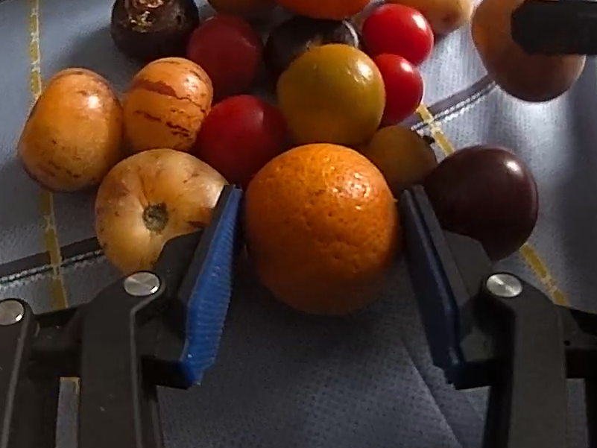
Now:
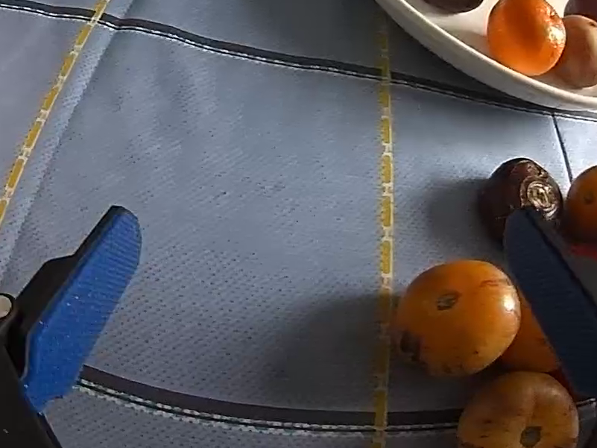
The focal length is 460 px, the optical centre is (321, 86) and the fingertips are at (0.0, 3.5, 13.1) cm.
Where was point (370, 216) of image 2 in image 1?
[23, 91]
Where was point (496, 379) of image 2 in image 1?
[112, 168]
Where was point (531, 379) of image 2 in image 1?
[138, 156]
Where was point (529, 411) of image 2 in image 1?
[136, 188]
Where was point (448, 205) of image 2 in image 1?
[88, 53]
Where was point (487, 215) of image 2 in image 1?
[119, 44]
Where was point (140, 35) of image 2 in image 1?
out of view
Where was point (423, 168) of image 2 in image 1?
[66, 36]
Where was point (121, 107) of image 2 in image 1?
out of view
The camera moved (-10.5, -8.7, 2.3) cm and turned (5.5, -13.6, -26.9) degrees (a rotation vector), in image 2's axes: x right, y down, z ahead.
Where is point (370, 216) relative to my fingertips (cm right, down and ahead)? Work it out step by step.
In image 1: (23, 91)
Lens distortion: too large to triangulate
Estimated depth ≈ 18.7 cm
Right of the camera ≈ 2.0 cm
Down from the camera ≈ 5.5 cm
From the fingertips = (right, down, depth) − fingertips = (2.0, 5.5, 18.7) − (0.0, 3.5, 13.1) = (2.0, 2.0, 5.6) cm
If I closed now, would that point be between the fingertips? no
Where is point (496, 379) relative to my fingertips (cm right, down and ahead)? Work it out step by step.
In image 1: (112, 168)
Lens distortion: too large to triangulate
Estimated depth ≈ 12.8 cm
Right of the camera ≈ 6.1 cm
Down from the camera ≈ 10.3 cm
From the fingertips = (right, down, depth) − fingertips = (6.1, 10.3, 12.8) − (0.0, 3.5, 13.1) = (6.1, 6.8, -0.3) cm
If I closed now, would that point be between the fingertips? no
